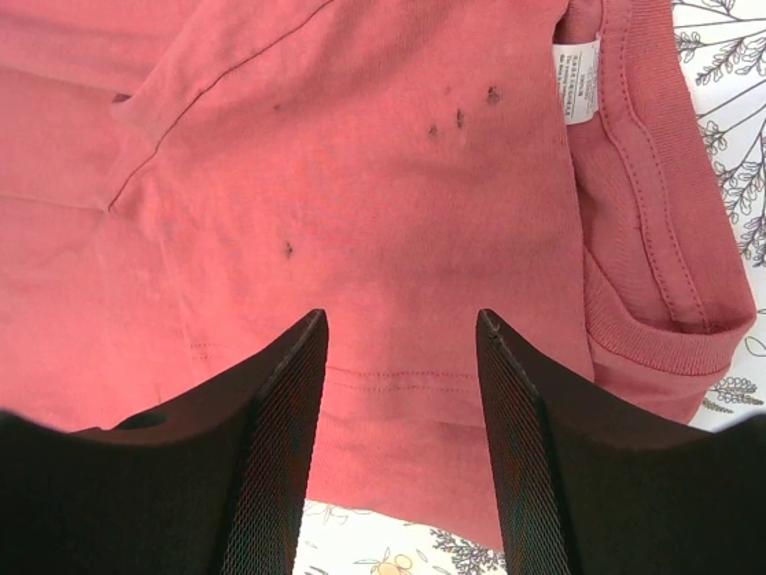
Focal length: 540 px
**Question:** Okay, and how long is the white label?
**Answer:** 2.5 cm.

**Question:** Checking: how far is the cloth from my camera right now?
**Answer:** 20.9 cm.

